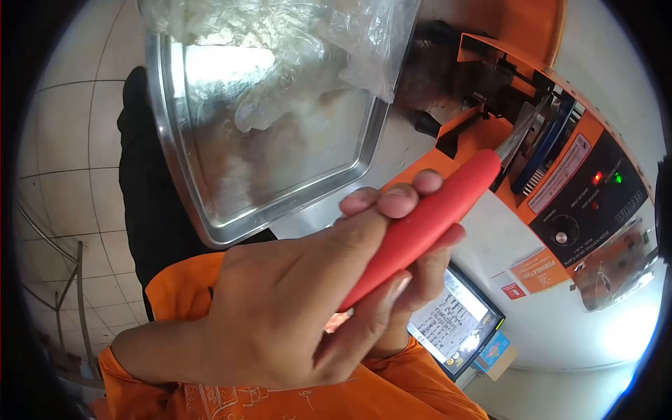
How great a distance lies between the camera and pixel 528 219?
23.7cm

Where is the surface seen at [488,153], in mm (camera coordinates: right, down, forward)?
(90, -36, 109)

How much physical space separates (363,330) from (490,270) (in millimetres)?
1185

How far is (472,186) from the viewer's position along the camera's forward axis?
104 millimetres

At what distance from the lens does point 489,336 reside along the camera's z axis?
87.8cm

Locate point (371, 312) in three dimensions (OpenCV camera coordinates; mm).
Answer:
(13, 46, 90)

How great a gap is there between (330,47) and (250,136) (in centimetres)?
10.5

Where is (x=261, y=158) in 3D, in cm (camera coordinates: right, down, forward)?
(-7.6, -4.9, 18.7)

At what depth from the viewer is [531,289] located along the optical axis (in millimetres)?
669

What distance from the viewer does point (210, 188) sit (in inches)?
6.49

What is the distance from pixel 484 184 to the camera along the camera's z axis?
105mm

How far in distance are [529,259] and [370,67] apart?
0.944 meters

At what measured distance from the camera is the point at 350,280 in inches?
3.12

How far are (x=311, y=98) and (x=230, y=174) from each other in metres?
0.101

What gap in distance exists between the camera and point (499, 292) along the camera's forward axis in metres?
0.902

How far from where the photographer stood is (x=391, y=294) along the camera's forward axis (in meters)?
0.095
